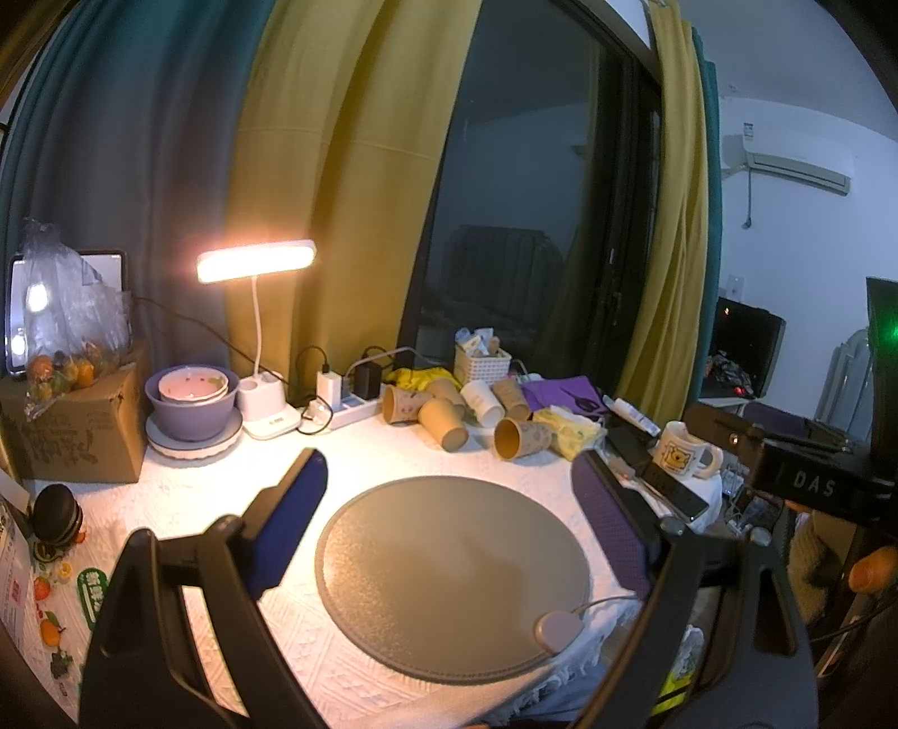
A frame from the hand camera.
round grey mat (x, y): (452, 567)
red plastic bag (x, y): no red plastic bag visible
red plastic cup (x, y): red plastic cup not visible
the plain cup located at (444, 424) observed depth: 22.4 inches
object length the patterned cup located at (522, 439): 4.1 inches
